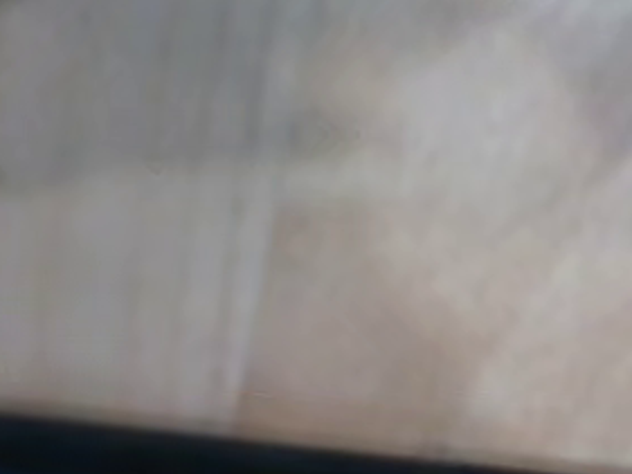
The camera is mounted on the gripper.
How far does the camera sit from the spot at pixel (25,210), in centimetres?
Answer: Approximately 12.2cm.
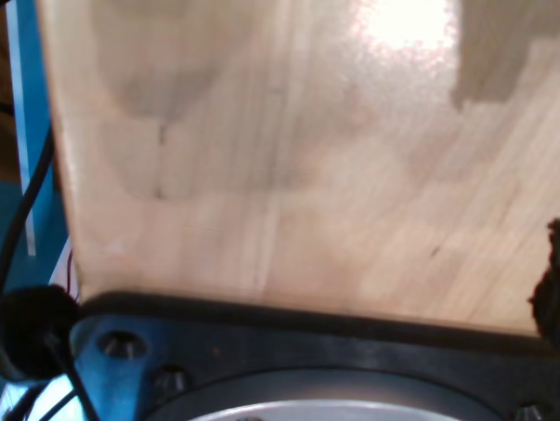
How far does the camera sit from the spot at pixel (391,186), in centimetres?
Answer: Approximately 11.9cm.
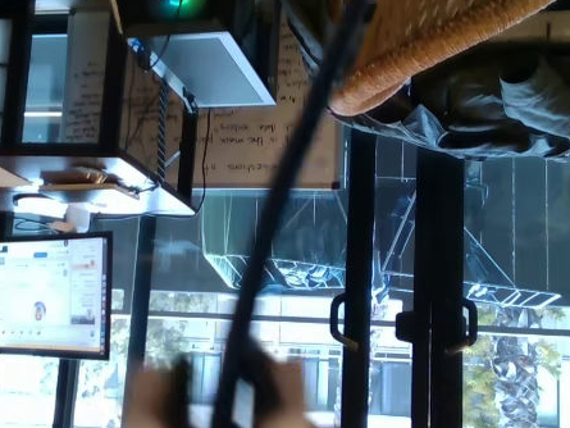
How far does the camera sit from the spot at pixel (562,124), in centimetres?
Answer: Approximately 194.4cm.
